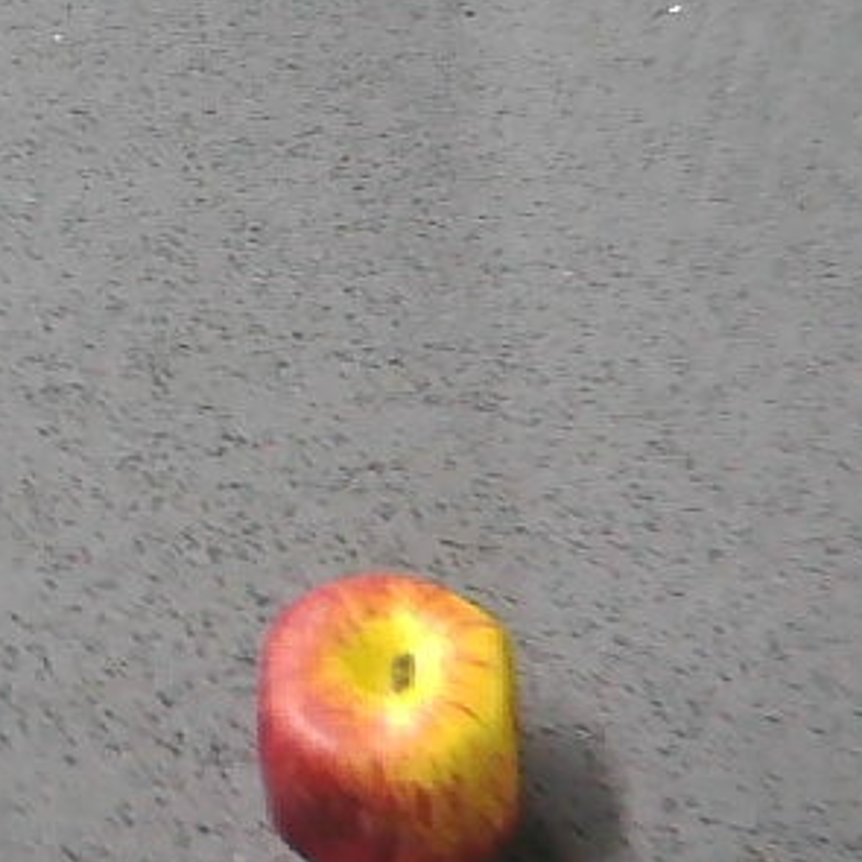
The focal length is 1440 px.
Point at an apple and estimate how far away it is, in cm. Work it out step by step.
Position in the image: (390, 764)
Opposite edges: (258, 743), (515, 729)
Span in the image = sqrt((515 - 258)^2 + (743 - 729)^2) = 257 px
Actual span: about 5.9 cm
Depth = focal length * actual span / span in the image = 1440 * 5.9 / 257 = 33.1 cm
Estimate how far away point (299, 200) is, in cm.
56.8
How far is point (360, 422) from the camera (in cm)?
48.6
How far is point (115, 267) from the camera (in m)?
0.528
